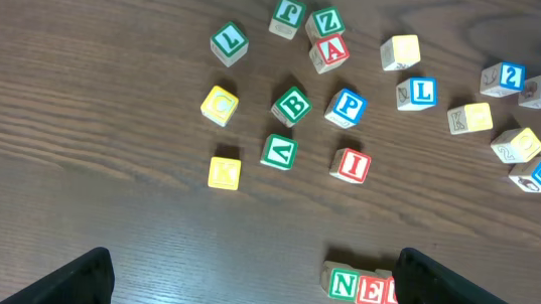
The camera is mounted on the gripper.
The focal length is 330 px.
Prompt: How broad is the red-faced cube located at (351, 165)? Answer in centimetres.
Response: 4 centimetres

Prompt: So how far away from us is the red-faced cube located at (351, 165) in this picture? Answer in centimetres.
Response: About 34 centimetres from the camera.

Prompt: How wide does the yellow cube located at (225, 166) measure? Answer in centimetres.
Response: Around 3 centimetres across.

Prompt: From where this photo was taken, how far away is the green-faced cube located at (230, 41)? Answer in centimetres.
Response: Close to 34 centimetres.

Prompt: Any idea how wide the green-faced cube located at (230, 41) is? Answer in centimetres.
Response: Close to 3 centimetres.

